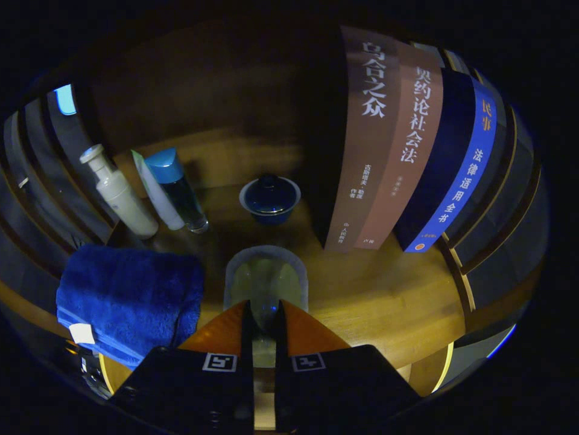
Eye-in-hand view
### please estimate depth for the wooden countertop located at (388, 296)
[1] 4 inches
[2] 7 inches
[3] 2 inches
2

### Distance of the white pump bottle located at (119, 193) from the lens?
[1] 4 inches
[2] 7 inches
2

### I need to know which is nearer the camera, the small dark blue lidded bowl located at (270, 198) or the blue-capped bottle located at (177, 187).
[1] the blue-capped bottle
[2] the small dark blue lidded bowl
1

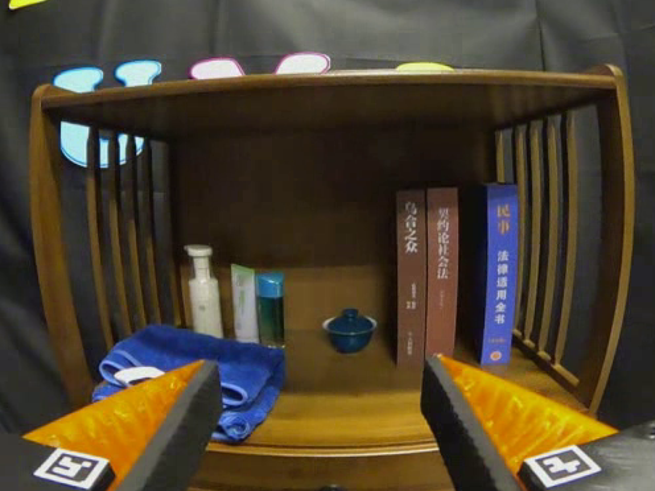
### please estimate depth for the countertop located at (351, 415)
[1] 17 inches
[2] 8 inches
1

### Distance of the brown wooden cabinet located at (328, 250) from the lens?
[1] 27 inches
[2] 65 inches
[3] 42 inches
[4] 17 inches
1

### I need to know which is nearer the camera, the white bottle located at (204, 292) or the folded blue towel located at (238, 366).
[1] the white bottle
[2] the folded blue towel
2

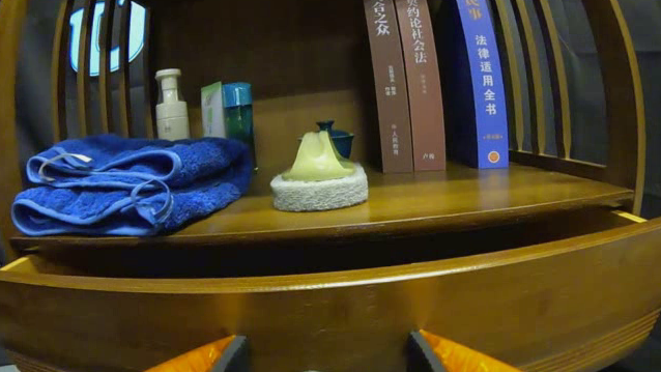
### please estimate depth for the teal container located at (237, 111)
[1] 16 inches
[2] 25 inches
1

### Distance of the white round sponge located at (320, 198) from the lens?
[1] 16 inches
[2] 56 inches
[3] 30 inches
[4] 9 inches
4

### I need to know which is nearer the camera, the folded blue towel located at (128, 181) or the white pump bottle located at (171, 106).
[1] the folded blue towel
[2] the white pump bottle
1

